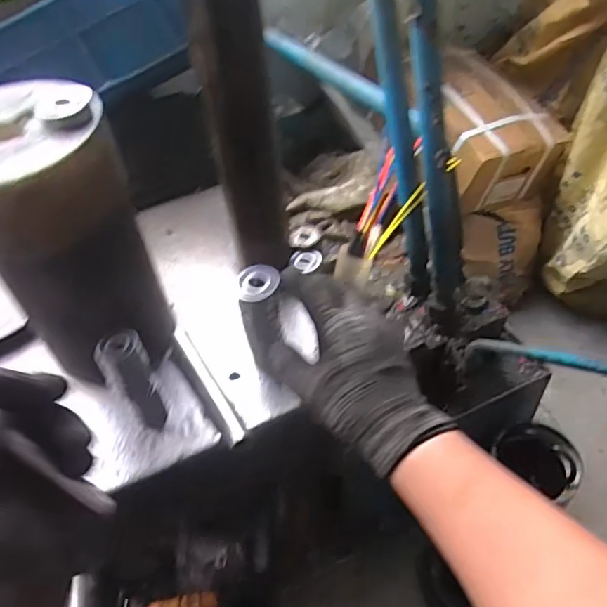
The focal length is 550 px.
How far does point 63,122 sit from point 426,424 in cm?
34.9

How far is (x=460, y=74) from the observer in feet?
3.52

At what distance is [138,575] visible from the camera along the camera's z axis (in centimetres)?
85.1

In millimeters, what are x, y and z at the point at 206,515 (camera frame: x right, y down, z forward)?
(-141, 307, 805)

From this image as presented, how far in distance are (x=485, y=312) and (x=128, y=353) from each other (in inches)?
17.56

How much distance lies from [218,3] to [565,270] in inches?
32.48

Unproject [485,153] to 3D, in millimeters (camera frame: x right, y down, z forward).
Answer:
(310, -256, 945)

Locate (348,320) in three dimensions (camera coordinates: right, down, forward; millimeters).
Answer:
(35, 13, 431)

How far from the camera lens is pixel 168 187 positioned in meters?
0.84

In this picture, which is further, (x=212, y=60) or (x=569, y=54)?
(x=569, y=54)

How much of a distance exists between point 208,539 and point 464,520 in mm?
548

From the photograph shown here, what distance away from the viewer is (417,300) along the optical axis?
28.15 inches

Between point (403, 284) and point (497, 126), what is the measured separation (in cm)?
45.3

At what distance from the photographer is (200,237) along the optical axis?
0.71 m

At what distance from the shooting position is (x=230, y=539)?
812mm

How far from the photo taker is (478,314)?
0.70 meters

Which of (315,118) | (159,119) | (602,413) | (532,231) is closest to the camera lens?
(159,119)

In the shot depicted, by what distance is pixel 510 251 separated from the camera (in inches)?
43.28

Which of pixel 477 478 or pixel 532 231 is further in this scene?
pixel 532 231

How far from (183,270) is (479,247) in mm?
650

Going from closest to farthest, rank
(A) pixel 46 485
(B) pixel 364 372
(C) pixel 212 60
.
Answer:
(A) pixel 46 485
(B) pixel 364 372
(C) pixel 212 60

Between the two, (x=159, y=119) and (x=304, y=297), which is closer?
(x=304, y=297)

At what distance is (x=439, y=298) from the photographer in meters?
0.67
